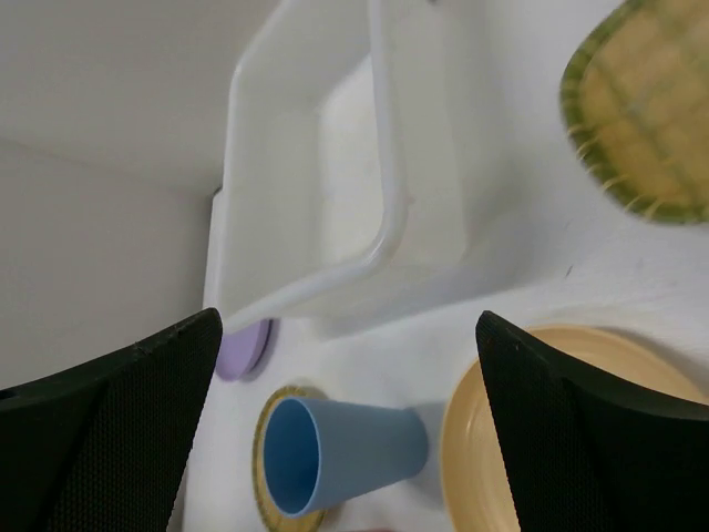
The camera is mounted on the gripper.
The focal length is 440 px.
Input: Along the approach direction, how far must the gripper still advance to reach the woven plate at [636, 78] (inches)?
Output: In the pointing direction, the distance still to close between the jaws and the woven plate at [636, 78] is 8 inches.
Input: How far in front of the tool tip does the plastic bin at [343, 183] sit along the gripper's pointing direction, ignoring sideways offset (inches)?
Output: The remaining forward travel before the fingers are even with the plastic bin at [343, 183] is 14 inches.
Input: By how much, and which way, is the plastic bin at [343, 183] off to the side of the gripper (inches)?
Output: The sideways correction needed to align the end effector with the plastic bin at [343, 183] is 1 inch left.
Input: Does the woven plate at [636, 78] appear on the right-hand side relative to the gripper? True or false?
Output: true
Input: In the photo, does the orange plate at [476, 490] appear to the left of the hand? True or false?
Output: false
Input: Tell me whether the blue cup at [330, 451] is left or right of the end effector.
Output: Relative to my fingers, the blue cup at [330, 451] is on my left.
